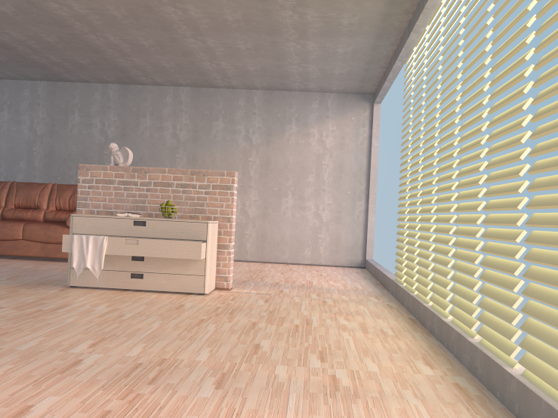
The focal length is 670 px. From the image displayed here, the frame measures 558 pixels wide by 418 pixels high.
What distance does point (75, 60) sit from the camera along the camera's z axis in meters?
8.27

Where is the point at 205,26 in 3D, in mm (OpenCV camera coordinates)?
(-713, -1758, 6470)

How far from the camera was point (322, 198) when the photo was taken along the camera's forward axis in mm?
9526

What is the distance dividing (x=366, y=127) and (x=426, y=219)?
493cm

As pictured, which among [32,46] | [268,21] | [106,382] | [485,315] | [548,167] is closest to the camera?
[548,167]

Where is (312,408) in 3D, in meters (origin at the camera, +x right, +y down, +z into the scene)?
(0.12, 0.71, 2.39)

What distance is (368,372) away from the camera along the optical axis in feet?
9.86

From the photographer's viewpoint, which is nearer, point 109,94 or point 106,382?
point 106,382

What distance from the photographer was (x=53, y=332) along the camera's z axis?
11.7 feet

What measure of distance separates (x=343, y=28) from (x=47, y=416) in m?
4.95

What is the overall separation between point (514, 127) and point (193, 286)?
3.37 metres

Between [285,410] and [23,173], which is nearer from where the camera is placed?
[285,410]

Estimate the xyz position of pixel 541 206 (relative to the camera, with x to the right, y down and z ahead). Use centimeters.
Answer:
(91, -1, 232)

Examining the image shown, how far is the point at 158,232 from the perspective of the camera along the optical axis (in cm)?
549

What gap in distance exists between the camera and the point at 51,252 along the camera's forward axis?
7.94 metres

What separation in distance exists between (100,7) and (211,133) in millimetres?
3738

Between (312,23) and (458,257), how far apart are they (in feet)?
10.9

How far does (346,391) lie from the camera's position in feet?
8.72

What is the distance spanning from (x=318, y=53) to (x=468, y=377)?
498 cm

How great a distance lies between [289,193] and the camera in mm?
9551

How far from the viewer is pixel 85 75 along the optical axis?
30.0 feet

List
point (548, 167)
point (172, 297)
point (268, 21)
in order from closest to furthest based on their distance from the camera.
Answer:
point (548, 167) → point (172, 297) → point (268, 21)

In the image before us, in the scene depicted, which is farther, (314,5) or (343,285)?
(343,285)
